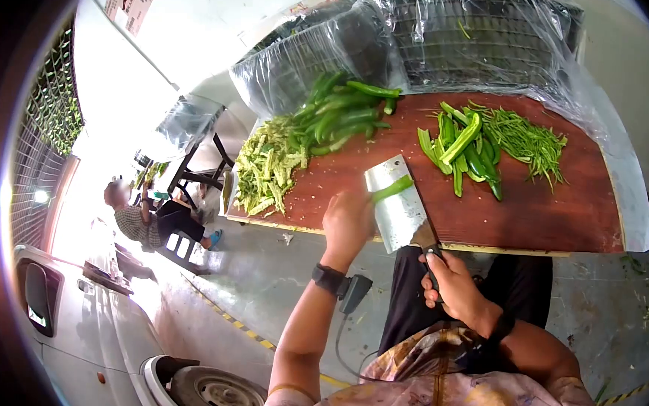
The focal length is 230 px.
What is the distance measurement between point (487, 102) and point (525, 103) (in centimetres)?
10.5

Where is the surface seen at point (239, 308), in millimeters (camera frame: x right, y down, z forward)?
(-607, 704, 1384)

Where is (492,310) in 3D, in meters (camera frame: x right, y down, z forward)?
(0.218, 0.142, 0.217)

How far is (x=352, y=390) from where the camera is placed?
0.755ft

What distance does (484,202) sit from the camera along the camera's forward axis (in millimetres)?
322

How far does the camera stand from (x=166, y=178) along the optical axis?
4.385 ft

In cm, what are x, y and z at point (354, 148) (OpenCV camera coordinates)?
(6.8, -12.7, 51.9)

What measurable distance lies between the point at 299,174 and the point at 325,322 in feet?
1.19

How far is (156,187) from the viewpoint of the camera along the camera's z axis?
1.40 meters

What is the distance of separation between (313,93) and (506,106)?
1.606 ft

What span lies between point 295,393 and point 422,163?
44.1 centimetres

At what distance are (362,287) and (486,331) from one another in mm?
211

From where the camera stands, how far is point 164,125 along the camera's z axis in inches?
44.86

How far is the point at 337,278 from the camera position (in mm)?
357

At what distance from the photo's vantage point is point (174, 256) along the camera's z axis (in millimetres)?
1807

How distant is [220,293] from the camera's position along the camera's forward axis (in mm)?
1512

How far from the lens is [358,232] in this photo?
36.5cm
